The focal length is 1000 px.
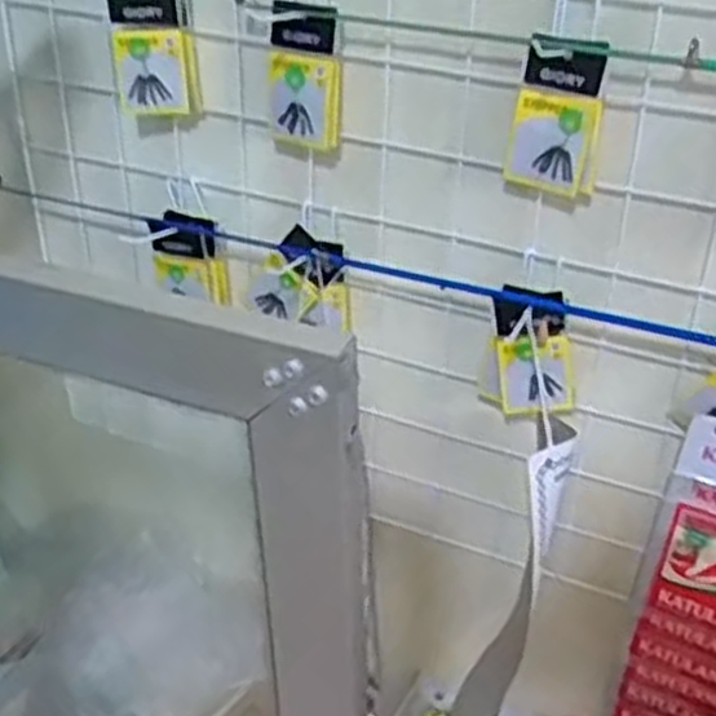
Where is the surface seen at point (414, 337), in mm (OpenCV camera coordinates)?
(43, -15, 768)

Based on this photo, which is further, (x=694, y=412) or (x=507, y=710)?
(x=507, y=710)

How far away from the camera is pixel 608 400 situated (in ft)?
2.359

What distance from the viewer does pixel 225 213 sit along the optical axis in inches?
30.99

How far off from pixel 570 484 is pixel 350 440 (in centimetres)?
52.3

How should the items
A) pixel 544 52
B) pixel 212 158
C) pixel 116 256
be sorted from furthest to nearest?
pixel 116 256, pixel 212 158, pixel 544 52

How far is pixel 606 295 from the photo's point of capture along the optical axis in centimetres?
69.8

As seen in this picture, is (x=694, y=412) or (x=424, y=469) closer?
(x=694, y=412)

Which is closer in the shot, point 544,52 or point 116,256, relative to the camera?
point 544,52

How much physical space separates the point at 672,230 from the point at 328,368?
44.9 cm

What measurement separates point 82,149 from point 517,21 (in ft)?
1.264

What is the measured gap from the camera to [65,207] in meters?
0.864

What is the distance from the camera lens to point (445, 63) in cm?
66.1

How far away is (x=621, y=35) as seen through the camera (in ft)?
1.954

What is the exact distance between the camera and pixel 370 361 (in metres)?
0.801

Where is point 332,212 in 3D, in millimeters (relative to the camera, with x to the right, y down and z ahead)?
(-19, -108, 752)

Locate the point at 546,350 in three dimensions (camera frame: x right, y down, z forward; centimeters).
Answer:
(13.2, -0.5, 70.3)

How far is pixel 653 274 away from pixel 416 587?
390mm

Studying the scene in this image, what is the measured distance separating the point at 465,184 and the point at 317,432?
0.456 metres

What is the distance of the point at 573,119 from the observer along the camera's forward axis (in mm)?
624

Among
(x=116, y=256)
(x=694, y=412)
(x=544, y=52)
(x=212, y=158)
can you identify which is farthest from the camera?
(x=116, y=256)

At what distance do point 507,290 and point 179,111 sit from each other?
0.274 meters

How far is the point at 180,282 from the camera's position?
80.2cm
